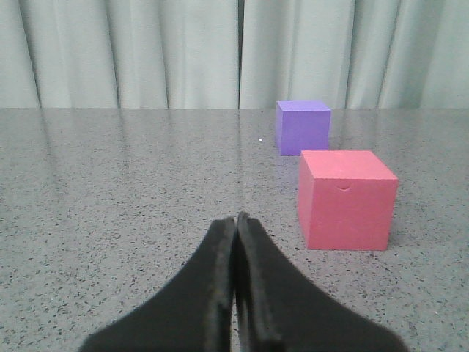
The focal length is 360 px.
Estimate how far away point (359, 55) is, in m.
0.694
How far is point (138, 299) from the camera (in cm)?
23.0
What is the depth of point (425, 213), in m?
0.330
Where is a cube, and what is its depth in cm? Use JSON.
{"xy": [347, 188], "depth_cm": 25.7}
